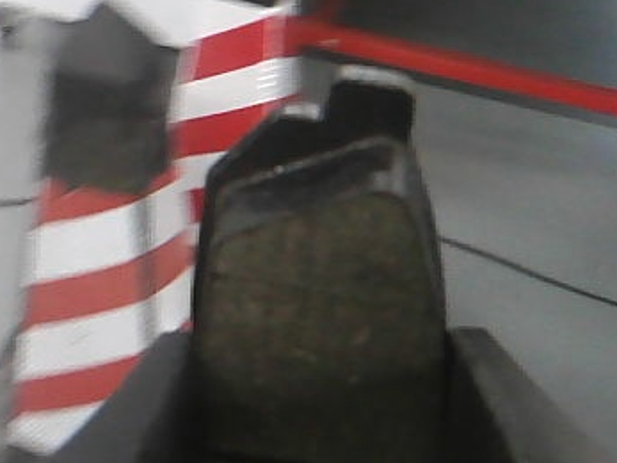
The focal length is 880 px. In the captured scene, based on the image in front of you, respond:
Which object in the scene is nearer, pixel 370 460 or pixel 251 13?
pixel 370 460

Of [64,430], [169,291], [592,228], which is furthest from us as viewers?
[592,228]

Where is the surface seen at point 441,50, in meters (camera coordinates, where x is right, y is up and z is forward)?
(0.296, 0.401, 1.920)

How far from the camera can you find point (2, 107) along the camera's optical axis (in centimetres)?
176.2

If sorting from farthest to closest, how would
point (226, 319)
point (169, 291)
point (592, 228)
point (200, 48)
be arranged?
point (592, 228)
point (200, 48)
point (169, 291)
point (226, 319)

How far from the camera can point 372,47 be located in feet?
6.331

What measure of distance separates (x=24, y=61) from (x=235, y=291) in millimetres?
1894

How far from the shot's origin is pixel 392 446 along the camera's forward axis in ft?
0.388

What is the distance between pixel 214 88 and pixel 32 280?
41.4 centimetres

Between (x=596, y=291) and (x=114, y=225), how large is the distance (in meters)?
0.932

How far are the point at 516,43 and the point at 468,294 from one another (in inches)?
31.97

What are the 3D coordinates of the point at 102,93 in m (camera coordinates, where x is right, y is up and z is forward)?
(-0.204, 0.136, 0.860)

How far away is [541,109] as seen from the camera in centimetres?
190.7

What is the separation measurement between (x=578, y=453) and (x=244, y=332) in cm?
4.3

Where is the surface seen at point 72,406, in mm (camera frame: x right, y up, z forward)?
(-299, -220, 1133)

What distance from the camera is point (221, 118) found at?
131.3cm

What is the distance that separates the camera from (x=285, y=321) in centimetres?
11.3

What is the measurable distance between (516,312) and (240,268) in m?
1.437

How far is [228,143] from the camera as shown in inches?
52.00

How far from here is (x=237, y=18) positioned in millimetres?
1212

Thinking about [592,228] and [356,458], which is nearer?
[356,458]

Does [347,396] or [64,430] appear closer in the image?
[347,396]

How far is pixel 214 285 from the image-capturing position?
0.369 feet
